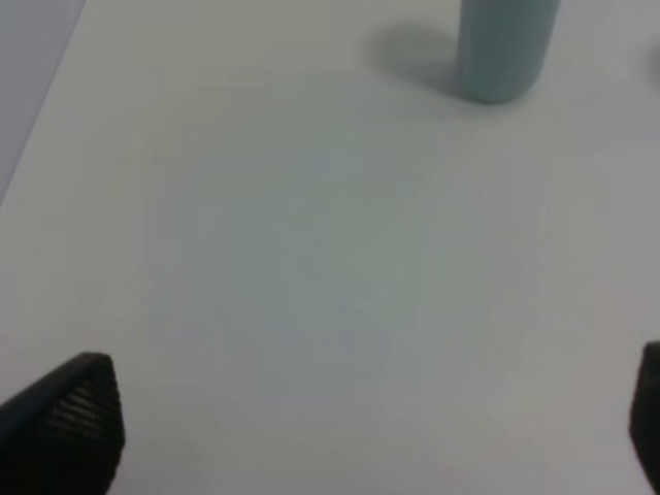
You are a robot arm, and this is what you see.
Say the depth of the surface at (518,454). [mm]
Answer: 307 millimeters
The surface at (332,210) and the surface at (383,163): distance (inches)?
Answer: 2.2 inches
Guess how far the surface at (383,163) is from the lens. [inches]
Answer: 17.3 inches
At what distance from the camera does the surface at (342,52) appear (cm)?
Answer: 52.4 centimeters
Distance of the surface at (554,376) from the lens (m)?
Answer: 0.331 meters
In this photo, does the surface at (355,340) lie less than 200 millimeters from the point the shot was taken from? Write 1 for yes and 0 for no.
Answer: 0
